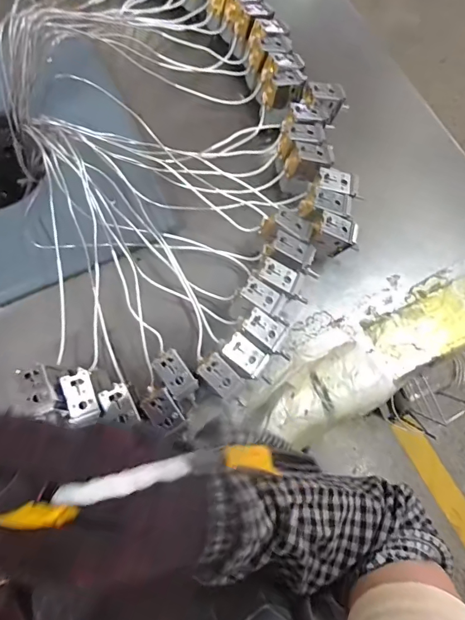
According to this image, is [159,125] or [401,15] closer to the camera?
[159,125]

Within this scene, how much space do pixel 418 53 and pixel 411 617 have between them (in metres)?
2.094

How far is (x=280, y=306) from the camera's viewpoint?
0.377m

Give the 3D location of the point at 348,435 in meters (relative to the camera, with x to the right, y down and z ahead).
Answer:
(0.342, 0.372, 1.264)

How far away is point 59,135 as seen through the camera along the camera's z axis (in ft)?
1.197

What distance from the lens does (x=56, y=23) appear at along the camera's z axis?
42.6 cm

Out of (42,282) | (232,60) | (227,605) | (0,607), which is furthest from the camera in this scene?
(232,60)

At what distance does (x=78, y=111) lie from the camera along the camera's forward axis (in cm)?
50.6

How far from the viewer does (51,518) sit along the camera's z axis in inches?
8.12

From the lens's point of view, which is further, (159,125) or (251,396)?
(159,125)

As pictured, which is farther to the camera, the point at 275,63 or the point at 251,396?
the point at 275,63

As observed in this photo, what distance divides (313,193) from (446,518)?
3.897 feet

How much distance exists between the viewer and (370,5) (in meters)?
2.013

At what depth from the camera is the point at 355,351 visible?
16.43 inches

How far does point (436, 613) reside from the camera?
24.3cm

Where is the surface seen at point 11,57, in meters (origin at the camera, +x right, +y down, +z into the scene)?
(-0.219, -0.251, 0.424)

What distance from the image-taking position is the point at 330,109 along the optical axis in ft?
1.491

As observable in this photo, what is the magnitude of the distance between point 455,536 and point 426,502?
4.45 inches

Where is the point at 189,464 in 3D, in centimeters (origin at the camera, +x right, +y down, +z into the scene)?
(-2.4, 8.4, 23.3)

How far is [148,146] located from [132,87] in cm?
17.2

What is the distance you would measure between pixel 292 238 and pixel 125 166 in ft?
0.646

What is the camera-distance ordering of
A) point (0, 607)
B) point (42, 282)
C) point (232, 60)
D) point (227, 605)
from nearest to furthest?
point (227, 605) → point (0, 607) → point (42, 282) → point (232, 60)

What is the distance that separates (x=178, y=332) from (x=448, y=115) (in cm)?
167.8
